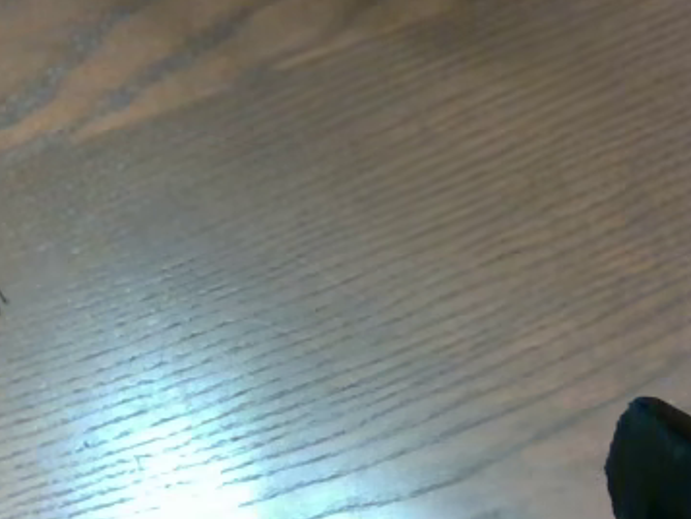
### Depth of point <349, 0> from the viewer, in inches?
8.3in.

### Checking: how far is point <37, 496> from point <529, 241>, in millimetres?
approx 207mm

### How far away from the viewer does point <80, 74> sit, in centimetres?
Approximately 20.5cm.

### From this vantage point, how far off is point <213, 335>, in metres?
Around 0.227m.

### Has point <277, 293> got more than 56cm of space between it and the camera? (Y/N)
N

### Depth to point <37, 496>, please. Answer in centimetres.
23.1cm, roughly.

